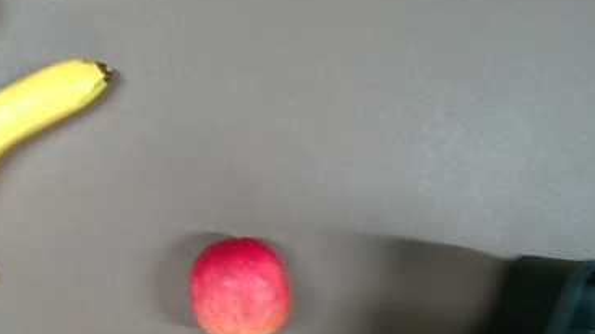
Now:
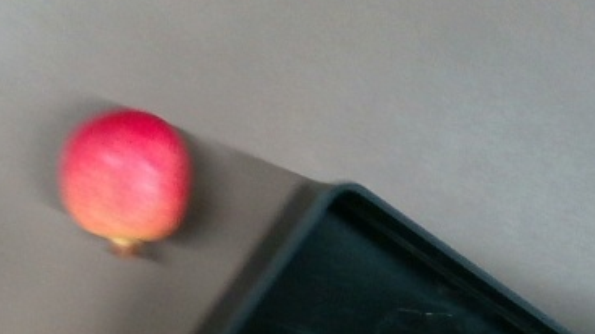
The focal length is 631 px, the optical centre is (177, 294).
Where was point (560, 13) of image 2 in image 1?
[536, 78]
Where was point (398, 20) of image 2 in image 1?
[412, 114]
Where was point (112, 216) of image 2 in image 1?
[240, 325]
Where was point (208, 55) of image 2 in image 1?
[272, 178]
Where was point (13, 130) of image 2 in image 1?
[131, 272]
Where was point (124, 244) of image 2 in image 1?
out of view
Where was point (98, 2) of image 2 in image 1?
[178, 160]
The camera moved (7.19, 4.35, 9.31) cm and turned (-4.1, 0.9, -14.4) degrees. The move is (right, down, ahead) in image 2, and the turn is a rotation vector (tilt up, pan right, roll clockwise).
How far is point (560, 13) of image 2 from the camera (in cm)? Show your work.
In image 1: (536, 78)
Lens distortion: small
Corrected for the turn = (536, 78) rotated by (4.1, -0.9, 14.4) degrees = (579, 126)
Parallax in y = 126 - 13 = 113 px
Pixels from centre = 126 - 294 = -168 px
Depth = (focal length × move down - pixels from centre × move ahead) / parallax = (631 × 4.35 - (-168) × 9.31) / 113 = (2744.85 - (-1564.08)) / 113 = 4308.93 / 113 = 38.1 cm
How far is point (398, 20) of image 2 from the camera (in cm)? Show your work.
In image 1: (412, 114)
Lens distortion: small
Corrected for the turn = (412, 114) rotated by (4.1, -0.9, 14.4) degrees = (449, 130)
Parallax in y = 130 - 20 = 110 px
Pixels from centre = 130 - 294 = -164 px
Depth = (focal length × move down - pixels from centre × move ahead) / parallax = (631 × 4.35 - (-164) × 9.31) / 110 = (2744.85 - (-1526.84)) / 110 = 4271.69 / 110 = 38.8 cm
